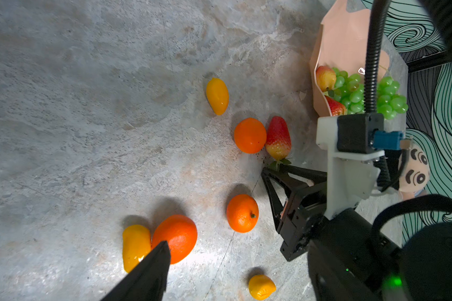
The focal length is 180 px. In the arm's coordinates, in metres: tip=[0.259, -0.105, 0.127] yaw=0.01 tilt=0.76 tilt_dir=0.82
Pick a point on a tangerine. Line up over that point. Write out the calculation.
Tangerine: pixel (177, 231)
Spot straight below the gripper: (179, 200)
Offset right in the image ≈ -0.008 m
Offset up in the image ≈ -0.020 m
Image right, in the arm's axes = (cos(yaw), sin(yaw)) = (cos(0.01), sin(0.01)) = (1.000, 0.010)
Image up, in the arm's axes = (-sin(yaw), cos(yaw)) = (-0.010, 1.000)
Move = offset right × image right + offset up × image up = -0.008 × (1.000, 0.010) + (-0.020) × (-0.010, 1.000) = (-0.008, -0.020) m
New position = tip + move = (0.259, -0.105) + (-0.008, -0.020) = (0.251, -0.125) m
Distance to move = √((-0.008)² + (-0.020)²) = 0.022 m
Lined up before the move (within 0.02 m)? 0.022 ≥ 0.02, so no
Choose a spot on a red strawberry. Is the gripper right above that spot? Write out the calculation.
Red strawberry: pixel (278, 145)
Spot straight below the gripper: (179, 200)
Offset right in the image ≈ 0.123 m
Offset up in the image ≈ 0.059 m
Image right, in the arm's axes = (cos(yaw), sin(yaw)) = (cos(0.01), sin(0.01)) = (1.000, 0.010)
Image up, in the arm's axes = (-sin(yaw), cos(yaw)) = (-0.010, 1.000)
Move = offset right × image right + offset up × image up = 0.123 × (1.000, 0.010) + 0.059 × (-0.010, 1.000) = (0.122, 0.060) m
New position = tip + move = (0.259, -0.105) + (0.122, 0.060) = (0.381, -0.045) m
Distance to move = √(0.122² + 0.060²) = 0.136 m
Lined up (within 0.02 m)? 0.136 ≥ 0.02, so no
